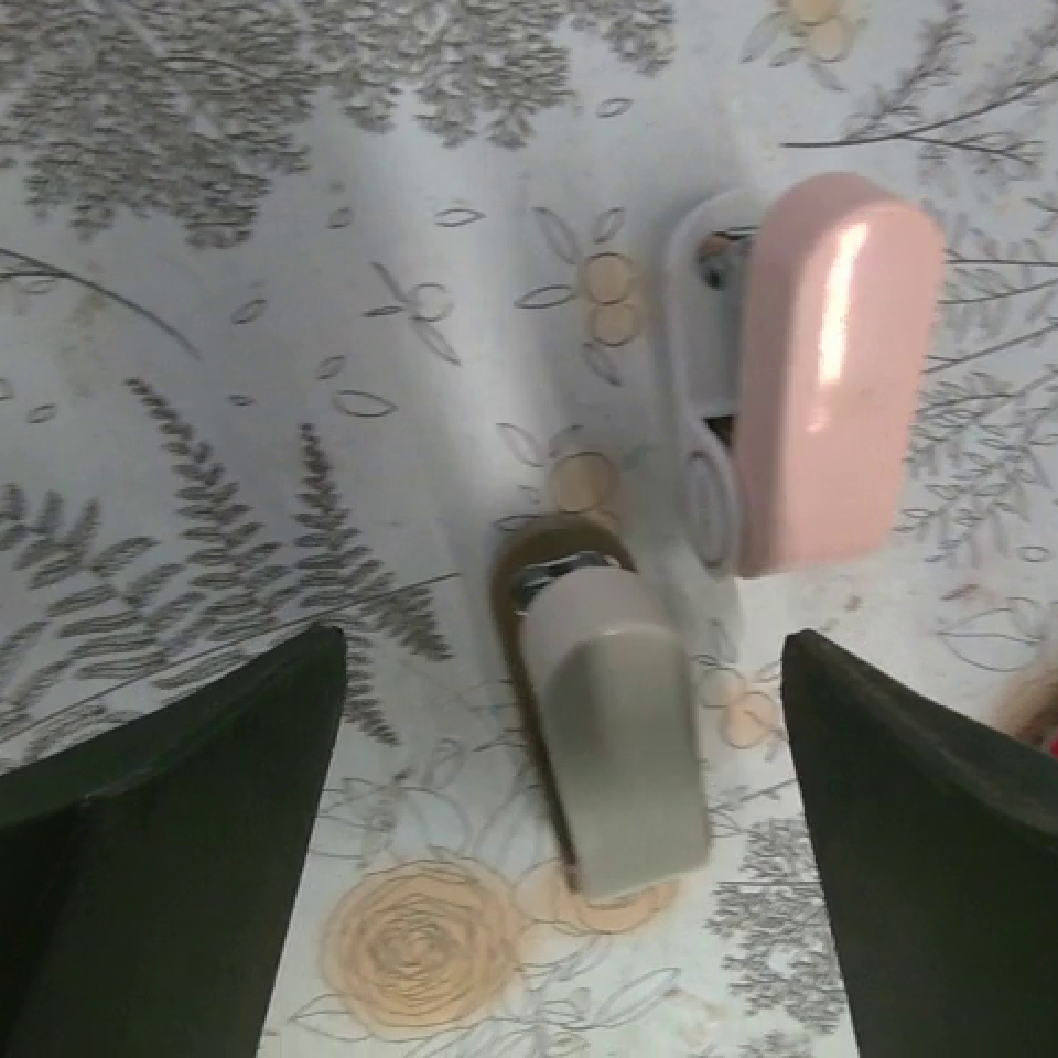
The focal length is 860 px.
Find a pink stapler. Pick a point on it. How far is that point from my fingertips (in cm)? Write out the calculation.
Where the fingertips would meet: pixel (558, 648), depth: about 14.9 cm
Pink stapler: pixel (803, 298), depth: about 11.0 cm
Forward = object depth - fingertip depth = 11.0 - 14.9 = -3.9 cm
Right of the fingertips: about 3.2 cm
Down from the fingertips: about -5.0 cm
Distance = sqrt(forward^2 + right^2 + down^2) = sqrt((-3.9)^2 + 3.2^2 + (-5.0)^2) = 7.1 cm
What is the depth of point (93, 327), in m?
0.137
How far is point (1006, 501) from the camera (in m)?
0.177
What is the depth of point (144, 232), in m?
0.136
